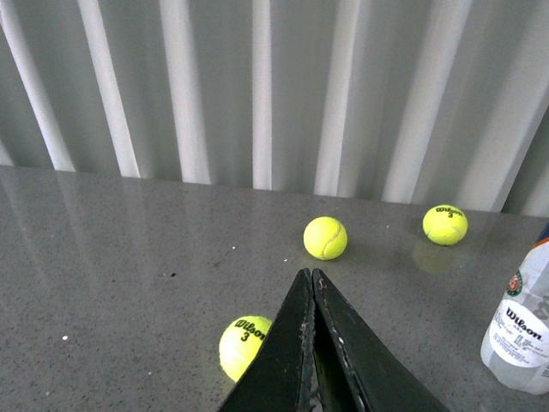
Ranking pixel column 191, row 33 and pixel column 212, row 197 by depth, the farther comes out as pixel column 212, row 197.
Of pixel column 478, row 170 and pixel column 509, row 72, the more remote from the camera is pixel column 478, row 170.
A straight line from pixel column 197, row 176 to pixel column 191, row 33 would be 11 in long.
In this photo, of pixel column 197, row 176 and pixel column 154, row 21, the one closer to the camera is pixel column 154, row 21.
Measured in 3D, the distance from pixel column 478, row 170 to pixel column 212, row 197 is 21 in.
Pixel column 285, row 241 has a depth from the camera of 23 in.
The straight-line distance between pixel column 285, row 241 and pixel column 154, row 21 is 18 in.
